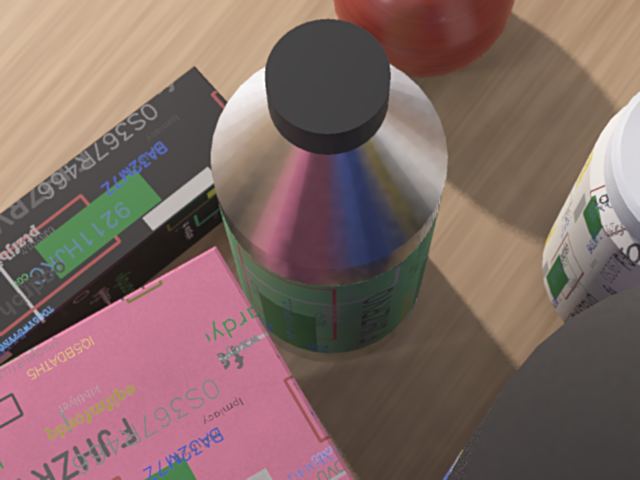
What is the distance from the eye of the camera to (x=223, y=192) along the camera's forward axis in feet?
1.086

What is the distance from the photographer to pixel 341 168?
1.000 ft

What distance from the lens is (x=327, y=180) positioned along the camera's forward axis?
1.007 feet

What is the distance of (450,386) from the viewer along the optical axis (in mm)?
433

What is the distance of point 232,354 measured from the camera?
0.269 meters

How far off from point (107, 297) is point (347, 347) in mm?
87

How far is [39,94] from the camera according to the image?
18.54 inches

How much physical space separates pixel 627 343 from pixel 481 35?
265 mm

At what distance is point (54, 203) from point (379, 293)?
125mm

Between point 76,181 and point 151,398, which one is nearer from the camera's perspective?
point 151,398

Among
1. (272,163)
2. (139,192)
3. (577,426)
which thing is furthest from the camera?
(139,192)

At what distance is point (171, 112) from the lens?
42.8 cm

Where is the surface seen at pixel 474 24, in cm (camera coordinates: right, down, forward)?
(5.4, -7.5, 42.5)

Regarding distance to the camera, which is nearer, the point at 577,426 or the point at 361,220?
the point at 577,426

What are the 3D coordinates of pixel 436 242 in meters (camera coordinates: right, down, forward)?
(0.043, 0.001, 0.450)

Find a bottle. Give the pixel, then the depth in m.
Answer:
(330, 191), 0.309 m

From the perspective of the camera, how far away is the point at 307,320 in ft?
1.253

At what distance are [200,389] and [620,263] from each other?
148mm
